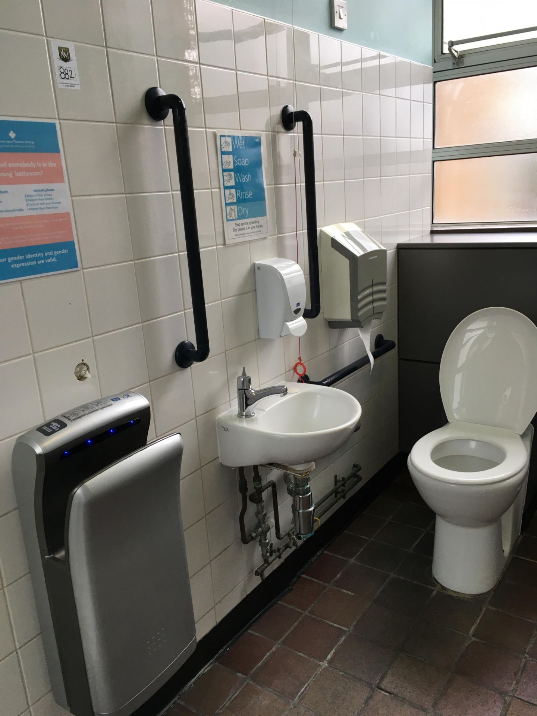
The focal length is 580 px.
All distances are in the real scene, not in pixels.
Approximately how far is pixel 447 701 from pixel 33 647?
1.11 meters

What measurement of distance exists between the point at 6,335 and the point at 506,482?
152cm

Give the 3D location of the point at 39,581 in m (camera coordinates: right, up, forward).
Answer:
(-0.49, -0.48, 1.26)

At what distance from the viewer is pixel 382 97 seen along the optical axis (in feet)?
7.79

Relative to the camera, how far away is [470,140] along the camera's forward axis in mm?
2838

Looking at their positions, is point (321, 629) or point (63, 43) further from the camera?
point (321, 629)

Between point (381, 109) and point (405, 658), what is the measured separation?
202cm

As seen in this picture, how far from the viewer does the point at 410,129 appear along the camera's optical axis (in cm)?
265

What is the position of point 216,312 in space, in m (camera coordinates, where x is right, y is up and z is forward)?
(-0.15, 0.13, 1.69)

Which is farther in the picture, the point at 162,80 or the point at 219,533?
the point at 219,533

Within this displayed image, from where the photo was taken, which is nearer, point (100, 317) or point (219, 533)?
point (100, 317)

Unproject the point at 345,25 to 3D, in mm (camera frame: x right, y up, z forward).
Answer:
(279, 1198, 2100)

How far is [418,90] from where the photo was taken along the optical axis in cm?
269

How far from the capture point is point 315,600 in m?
2.05

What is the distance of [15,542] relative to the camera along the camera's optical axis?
48.9 inches

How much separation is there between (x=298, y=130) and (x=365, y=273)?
21.9 inches

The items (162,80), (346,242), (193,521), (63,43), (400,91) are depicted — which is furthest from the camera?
(400,91)

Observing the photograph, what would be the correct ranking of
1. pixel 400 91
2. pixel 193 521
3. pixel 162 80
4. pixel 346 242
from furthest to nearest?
pixel 400 91
pixel 346 242
pixel 193 521
pixel 162 80

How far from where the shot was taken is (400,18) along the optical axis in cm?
248

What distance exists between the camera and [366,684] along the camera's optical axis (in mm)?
1690

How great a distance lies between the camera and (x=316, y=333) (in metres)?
2.17

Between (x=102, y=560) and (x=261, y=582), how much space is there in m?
0.93

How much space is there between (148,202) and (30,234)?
34 cm
